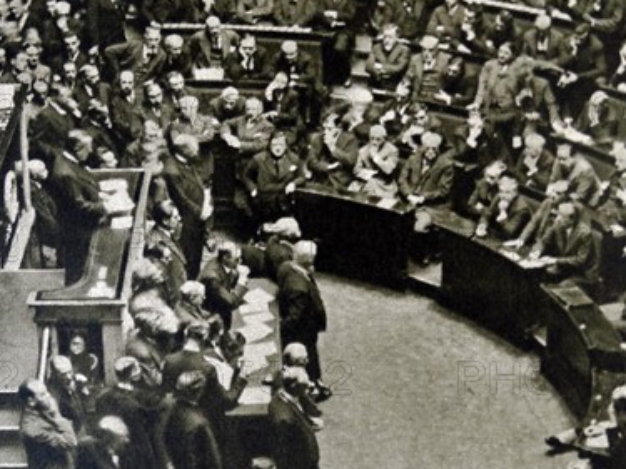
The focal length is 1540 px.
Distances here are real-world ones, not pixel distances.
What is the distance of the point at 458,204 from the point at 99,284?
623cm

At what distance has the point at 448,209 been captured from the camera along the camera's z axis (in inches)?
701

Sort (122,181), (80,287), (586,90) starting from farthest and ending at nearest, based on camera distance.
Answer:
1. (586,90)
2. (122,181)
3. (80,287)

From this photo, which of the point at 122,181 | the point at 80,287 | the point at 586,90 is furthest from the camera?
the point at 586,90

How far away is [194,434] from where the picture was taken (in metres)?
12.1

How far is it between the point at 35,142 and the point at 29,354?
3913mm

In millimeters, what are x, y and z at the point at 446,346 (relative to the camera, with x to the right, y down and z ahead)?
(1436, 1203, 16544)

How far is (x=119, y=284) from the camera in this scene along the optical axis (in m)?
13.4

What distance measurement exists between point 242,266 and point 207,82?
16.1ft

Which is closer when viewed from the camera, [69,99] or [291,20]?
[69,99]

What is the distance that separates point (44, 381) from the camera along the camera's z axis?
488 inches

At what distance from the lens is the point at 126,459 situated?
1200 centimetres

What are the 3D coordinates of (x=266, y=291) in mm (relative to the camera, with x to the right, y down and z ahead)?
(-476, 578, 15652)

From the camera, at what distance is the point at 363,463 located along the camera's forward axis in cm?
1447

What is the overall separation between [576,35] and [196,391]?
8.81 meters

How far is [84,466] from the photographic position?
456 inches

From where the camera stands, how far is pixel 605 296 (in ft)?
53.0

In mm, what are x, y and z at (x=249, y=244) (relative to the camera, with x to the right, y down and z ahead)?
(-680, 107, 16475)

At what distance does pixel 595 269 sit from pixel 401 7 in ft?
20.8

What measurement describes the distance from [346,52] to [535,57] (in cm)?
278

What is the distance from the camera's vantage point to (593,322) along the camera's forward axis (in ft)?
49.4
